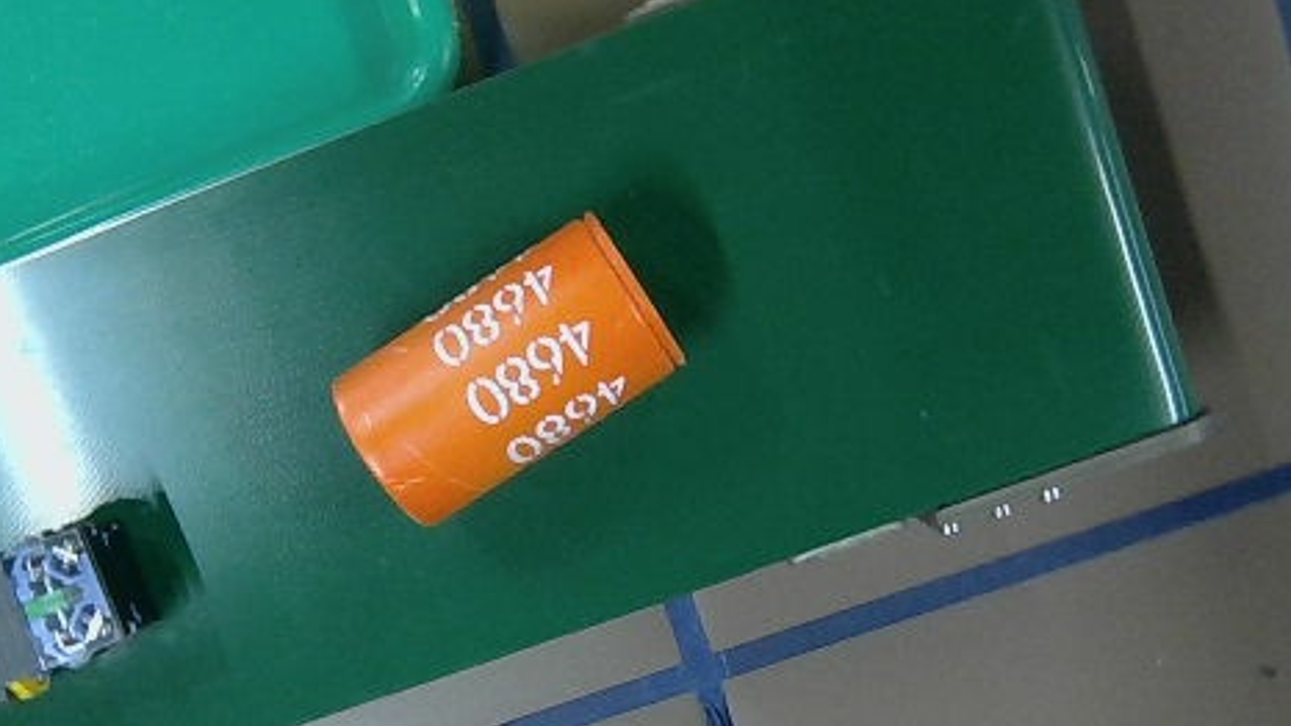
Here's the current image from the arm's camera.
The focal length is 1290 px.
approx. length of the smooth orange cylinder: 8 cm
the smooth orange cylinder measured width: 5 cm
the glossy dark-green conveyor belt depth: 34 cm
